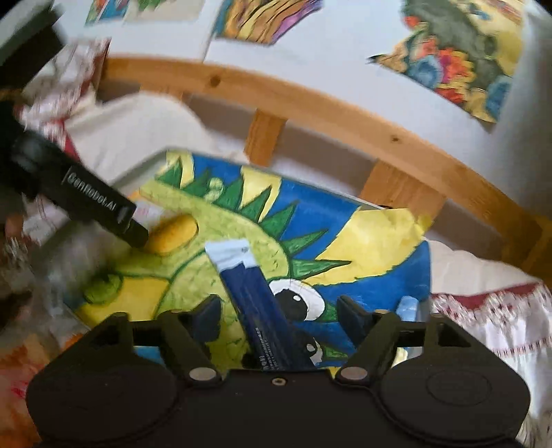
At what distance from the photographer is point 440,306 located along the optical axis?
213 mm

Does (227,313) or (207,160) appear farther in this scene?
(207,160)

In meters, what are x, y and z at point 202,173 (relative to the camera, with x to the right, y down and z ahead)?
(-0.100, -0.085, 0.320)

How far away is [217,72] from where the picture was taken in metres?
0.33

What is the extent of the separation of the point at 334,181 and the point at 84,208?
13.35 inches

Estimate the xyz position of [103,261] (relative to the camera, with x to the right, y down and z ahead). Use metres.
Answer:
(-0.170, 0.022, 0.207)

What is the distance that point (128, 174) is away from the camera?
27.5cm

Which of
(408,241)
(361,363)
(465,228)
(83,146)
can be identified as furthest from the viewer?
(465,228)

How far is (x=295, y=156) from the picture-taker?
377 millimetres

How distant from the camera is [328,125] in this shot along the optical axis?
322 millimetres

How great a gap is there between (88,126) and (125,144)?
75 millimetres

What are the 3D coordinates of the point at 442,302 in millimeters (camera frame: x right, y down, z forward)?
(164, 64, 217)

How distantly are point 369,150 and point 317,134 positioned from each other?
8.1cm

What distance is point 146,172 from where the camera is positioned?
302 mm

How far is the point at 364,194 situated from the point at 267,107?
0.613 feet

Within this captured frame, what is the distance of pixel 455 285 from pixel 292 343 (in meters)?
0.19

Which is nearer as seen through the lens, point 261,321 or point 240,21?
point 261,321

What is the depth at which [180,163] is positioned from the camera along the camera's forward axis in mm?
326

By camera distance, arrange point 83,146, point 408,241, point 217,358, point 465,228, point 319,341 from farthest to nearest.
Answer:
point 465,228 → point 83,146 → point 408,241 → point 319,341 → point 217,358

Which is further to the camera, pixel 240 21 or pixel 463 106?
pixel 240 21

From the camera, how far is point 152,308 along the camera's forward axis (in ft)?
0.62

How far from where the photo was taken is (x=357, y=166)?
356mm

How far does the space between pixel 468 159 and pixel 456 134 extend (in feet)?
0.15
